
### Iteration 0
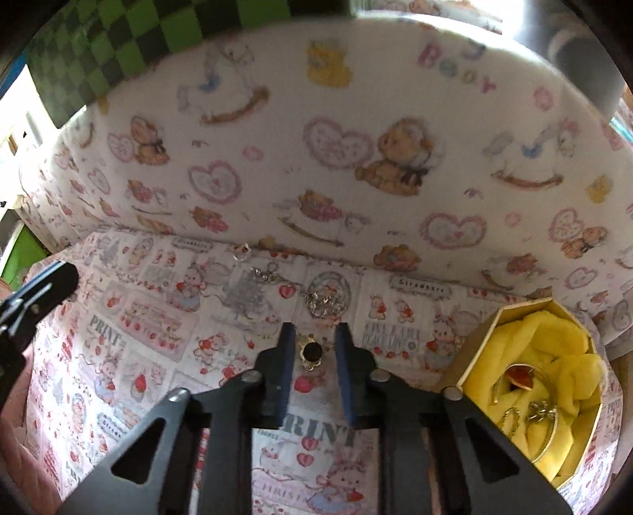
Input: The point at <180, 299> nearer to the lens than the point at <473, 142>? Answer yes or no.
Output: No
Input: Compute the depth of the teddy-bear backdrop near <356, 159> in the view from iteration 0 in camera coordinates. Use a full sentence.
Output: The distance from the camera to the teddy-bear backdrop near <356, 159> in the view from iteration 0 is 9.2 cm.

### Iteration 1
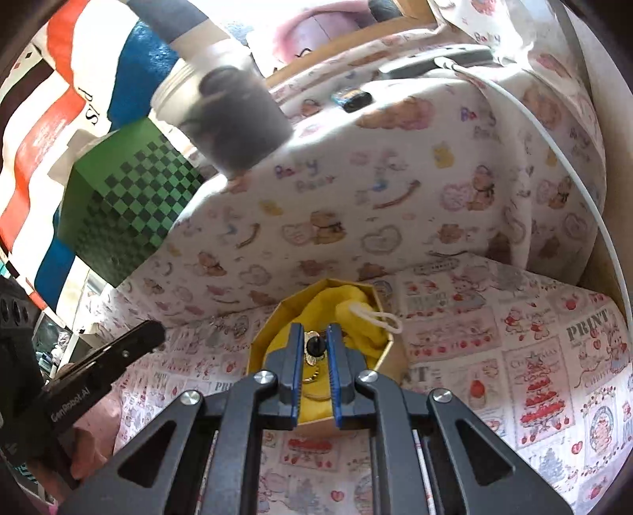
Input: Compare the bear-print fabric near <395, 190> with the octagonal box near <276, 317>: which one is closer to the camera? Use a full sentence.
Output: Between the bear-print fabric near <395, 190> and the octagonal box near <276, 317>, the one closer to the camera is the bear-print fabric.
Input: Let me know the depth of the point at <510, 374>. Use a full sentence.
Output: Relative to the camera, the point at <510, 374> sits at a depth of 11.2 cm.
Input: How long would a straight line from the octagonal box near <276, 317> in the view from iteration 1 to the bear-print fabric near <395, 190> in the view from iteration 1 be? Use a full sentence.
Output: The segment joining the octagonal box near <276, 317> in the view from iteration 1 and the bear-print fabric near <395, 190> in the view from iteration 1 has a length of 14.7 cm.

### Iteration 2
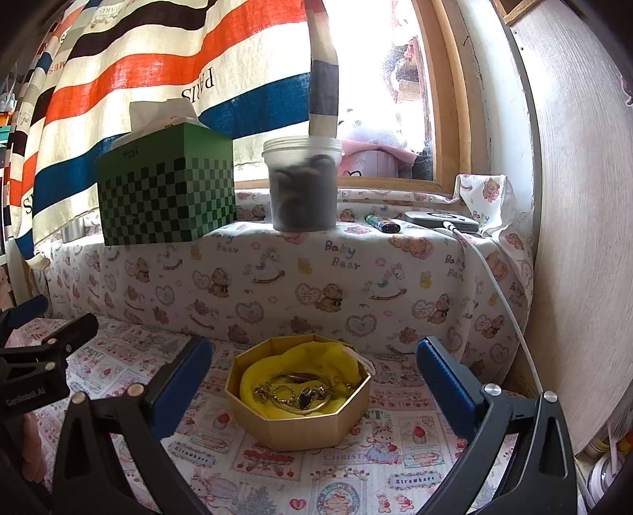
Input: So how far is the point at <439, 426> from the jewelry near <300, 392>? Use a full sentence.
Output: The straight-line distance between the point at <439, 426> and the jewelry near <300, 392> is 13.5 cm.
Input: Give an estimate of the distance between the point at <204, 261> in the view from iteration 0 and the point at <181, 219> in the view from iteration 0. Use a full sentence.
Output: The real-world distance between the point at <204, 261> in the view from iteration 0 and the point at <181, 219> in the view from iteration 0 is approximately 3.8 cm.
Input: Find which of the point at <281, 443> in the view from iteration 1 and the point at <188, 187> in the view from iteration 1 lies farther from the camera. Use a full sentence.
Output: Seen from the camera, of the point at <281, 443> in the view from iteration 1 and the point at <188, 187> in the view from iteration 1 the further one is the point at <188, 187> in the view from iteration 1.
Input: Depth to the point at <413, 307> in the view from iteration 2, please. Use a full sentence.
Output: The z-distance from the camera to the point at <413, 307> in the view from iteration 2 is 25.4 cm.
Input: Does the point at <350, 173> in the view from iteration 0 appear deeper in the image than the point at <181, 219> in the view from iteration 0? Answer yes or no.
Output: No
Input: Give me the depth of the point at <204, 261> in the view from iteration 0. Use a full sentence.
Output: The point at <204, 261> in the view from iteration 0 appears at a camera distance of 17.1 cm.
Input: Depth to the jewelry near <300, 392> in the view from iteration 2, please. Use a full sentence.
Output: The jewelry near <300, 392> in the view from iteration 2 is at a depth of 20.0 cm.
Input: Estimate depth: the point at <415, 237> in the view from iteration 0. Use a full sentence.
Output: The point at <415, 237> in the view from iteration 0 appears at a camera distance of 12.3 cm.
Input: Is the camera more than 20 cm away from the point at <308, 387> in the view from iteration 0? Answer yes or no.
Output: No
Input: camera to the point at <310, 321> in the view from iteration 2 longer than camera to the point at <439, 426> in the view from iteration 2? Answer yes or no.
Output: Yes
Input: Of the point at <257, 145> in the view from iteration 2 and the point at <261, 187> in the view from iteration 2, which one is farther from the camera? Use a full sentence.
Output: Between the point at <261, 187> in the view from iteration 2 and the point at <257, 145> in the view from iteration 2, the one lying at greater depth is the point at <261, 187> in the view from iteration 2.
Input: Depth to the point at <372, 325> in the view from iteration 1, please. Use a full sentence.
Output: The point at <372, 325> in the view from iteration 1 is at a depth of 14.9 cm.
